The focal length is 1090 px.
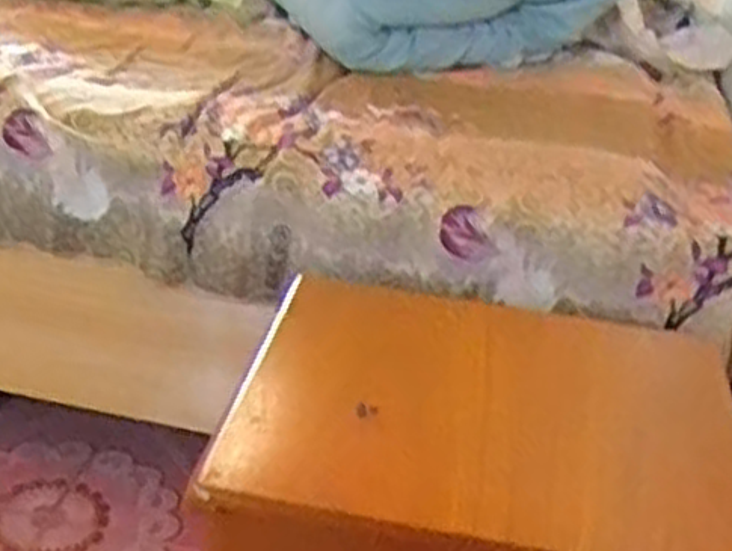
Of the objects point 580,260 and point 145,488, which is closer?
point 580,260

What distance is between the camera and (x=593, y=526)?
816 millimetres

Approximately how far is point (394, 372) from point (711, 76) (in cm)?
116.7

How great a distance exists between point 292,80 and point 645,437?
0.850 meters

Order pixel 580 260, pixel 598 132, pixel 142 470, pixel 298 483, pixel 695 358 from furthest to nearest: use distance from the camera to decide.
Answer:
pixel 142 470
pixel 598 132
pixel 580 260
pixel 695 358
pixel 298 483

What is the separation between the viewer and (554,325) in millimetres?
1075

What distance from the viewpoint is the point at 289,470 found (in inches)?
33.05

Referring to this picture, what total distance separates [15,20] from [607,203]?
3.366 ft

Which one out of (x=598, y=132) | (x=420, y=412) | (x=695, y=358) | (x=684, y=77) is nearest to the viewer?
(x=420, y=412)

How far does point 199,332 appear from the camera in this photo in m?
1.449

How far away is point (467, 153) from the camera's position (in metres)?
1.380

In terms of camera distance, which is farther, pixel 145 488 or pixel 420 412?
pixel 145 488

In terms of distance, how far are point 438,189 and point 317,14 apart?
56.2 centimetres

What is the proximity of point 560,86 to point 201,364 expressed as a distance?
67.2 cm

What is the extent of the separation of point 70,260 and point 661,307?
749mm

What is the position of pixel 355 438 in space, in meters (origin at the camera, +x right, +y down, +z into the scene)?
(-0.009, 0.132, 0.881)

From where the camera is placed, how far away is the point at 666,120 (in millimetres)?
1544

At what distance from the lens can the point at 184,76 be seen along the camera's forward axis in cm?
162.6

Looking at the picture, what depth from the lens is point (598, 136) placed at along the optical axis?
1453 mm

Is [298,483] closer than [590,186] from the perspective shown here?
Yes

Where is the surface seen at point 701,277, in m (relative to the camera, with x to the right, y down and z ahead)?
(0.378, 0.002, 1.261)

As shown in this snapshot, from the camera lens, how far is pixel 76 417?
1.574 m

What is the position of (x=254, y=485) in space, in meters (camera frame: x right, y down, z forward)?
(-0.086, 0.161, 0.830)
